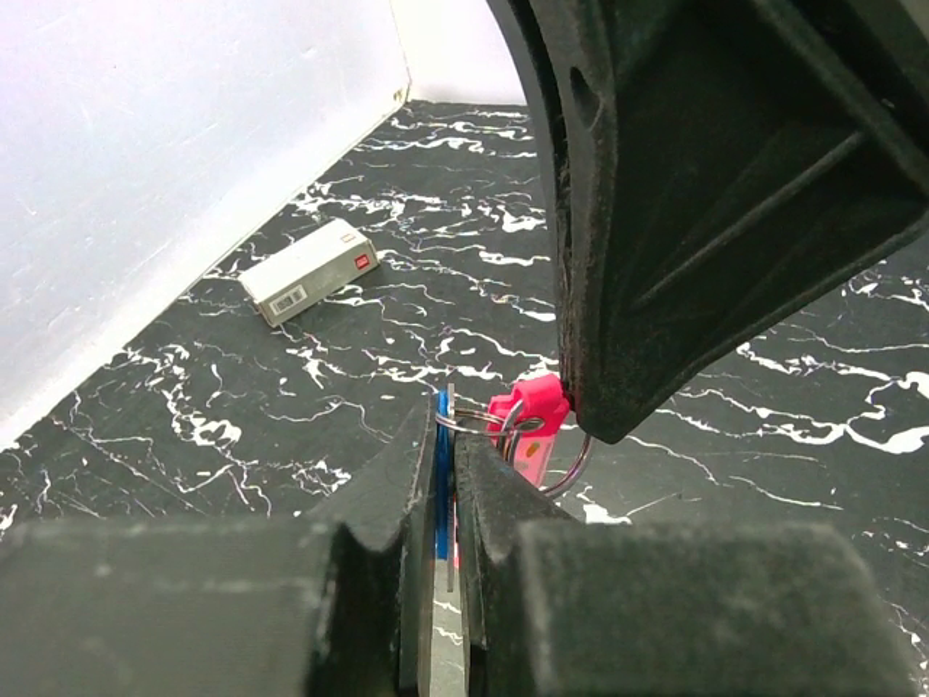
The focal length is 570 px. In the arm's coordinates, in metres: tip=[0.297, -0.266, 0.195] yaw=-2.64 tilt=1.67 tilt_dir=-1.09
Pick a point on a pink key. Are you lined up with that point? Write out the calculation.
Pink key: pixel (526, 421)
Where the gripper would land if lowered straight down: (526, 660)
Error right in the picture ≈ 0.021 m
Error up in the picture ≈ -0.008 m, after correcting for the viewing angle (in raw pixels, the point is above the landing spot)
Picture right, in the arm's axes = (cos(yaw), sin(yaw)) = (cos(-2.64), sin(-2.64)) = (-0.877, -0.481)
Picture up, in the arm's axes = (-sin(yaw), cos(yaw)) = (0.481, -0.877)
Move = error right × picture right + error up × picture up = 0.021 × (-0.877, -0.481) + (-0.008) × (0.481, -0.877) = (-0.022, -0.003) m
New position = tip + move = (0.297, -0.266) + (-0.022, -0.003) = (0.275, -0.269) m
Length of the move = √((-0.022)² + (-0.003)²) = 0.022 m
Lined up (within 0.02 m)? 0.022 ≥ 0.02, so no
